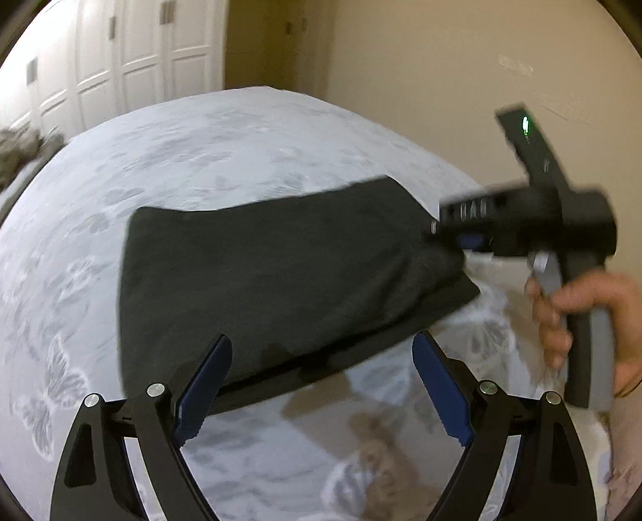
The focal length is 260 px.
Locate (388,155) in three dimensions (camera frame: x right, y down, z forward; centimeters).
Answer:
(14.9, -23.3, 52.2)

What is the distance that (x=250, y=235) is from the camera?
245 millimetres

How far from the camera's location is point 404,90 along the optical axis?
167.1 cm

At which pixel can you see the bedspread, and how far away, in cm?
(223, 155), 45.8 cm

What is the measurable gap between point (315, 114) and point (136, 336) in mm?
801

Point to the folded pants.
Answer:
(280, 275)

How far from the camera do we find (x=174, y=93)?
4.902ft

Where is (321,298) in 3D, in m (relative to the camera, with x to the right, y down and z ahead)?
(0.000, 0.030, 0.203)

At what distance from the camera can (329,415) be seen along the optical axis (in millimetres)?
160

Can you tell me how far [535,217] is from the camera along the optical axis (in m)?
0.106

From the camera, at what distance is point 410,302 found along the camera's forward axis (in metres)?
0.215

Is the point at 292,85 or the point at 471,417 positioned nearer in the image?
the point at 471,417

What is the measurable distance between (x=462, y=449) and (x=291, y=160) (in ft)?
1.594

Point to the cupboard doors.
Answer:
[128, 44]

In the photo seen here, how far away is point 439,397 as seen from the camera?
82mm

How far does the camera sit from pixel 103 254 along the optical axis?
0.245m

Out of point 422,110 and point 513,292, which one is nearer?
point 513,292

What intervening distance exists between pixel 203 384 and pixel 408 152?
2.070 ft

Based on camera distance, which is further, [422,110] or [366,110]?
[366,110]

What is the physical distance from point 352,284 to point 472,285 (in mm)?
142
